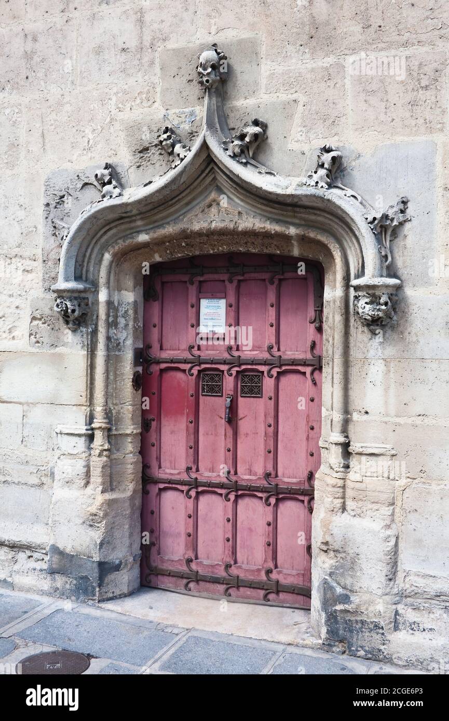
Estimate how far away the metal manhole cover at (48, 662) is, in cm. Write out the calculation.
Edge pixels: (17, 663), (90, 663)
Actual size ≈ 35.0 cm
Apparent size = 90 − 17 = 73 px
Focal length ≈ 590 px
Depth = focal length × actual size / apparent size = 590 × 35.0 / 73 = 282.9 cm
